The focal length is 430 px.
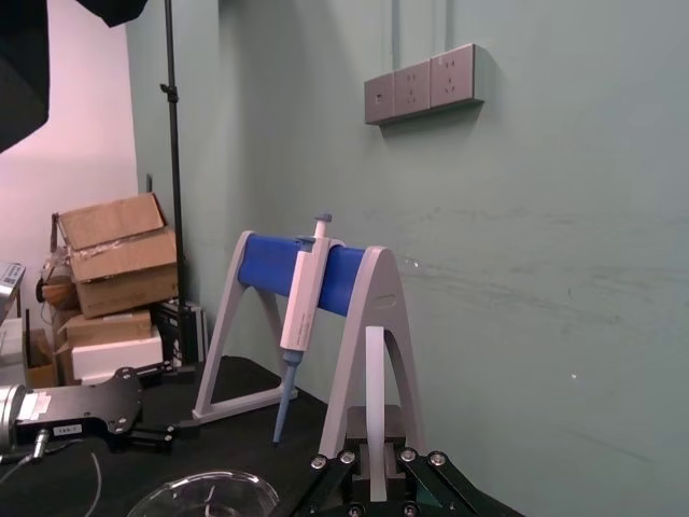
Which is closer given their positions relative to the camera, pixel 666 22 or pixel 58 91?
pixel 666 22

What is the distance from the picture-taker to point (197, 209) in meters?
1.699

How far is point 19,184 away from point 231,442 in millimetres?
2160

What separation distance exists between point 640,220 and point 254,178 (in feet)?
3.446

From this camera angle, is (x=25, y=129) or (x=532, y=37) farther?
(x=25, y=129)

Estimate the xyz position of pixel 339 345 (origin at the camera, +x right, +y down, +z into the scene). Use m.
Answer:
(-0.023, 0.198, 1.053)

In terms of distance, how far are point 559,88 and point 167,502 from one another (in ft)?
2.250

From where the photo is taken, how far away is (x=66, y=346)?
1579mm

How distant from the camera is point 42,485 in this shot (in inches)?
18.35

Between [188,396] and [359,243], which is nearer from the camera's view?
[188,396]

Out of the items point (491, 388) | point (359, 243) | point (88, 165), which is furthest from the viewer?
point (88, 165)

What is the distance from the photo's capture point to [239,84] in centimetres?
134.6

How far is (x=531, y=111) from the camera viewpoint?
2.129 ft

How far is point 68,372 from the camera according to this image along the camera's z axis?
5.131 ft

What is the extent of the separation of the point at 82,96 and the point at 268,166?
1548mm

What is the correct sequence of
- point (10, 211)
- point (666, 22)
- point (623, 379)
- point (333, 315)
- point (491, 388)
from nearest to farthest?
point (666, 22)
point (623, 379)
point (491, 388)
point (333, 315)
point (10, 211)

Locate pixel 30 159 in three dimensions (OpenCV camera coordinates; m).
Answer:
(-1.554, -0.516, 2.052)

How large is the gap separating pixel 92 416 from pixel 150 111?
6.765ft

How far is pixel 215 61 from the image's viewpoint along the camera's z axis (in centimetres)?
145.9

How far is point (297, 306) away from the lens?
435 millimetres

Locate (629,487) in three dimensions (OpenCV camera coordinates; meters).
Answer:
(0.394, 0.312, 0.591)

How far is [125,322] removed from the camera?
161.3 centimetres

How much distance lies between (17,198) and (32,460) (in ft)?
7.282
